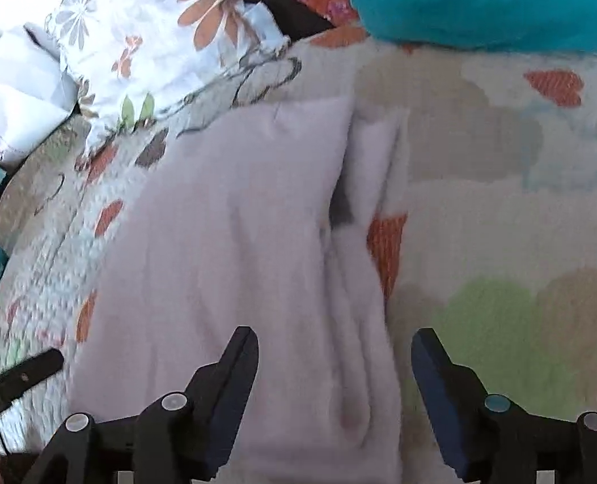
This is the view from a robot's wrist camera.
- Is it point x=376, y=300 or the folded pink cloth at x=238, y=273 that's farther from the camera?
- The folded pink cloth at x=238, y=273.
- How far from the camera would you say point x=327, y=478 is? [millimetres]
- 135 millimetres.
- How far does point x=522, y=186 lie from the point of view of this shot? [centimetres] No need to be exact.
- 19 centimetres.
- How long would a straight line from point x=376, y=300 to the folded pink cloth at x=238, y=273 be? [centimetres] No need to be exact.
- 8 centimetres.
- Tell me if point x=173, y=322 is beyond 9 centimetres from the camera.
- Yes.
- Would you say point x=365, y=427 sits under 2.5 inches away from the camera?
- No.
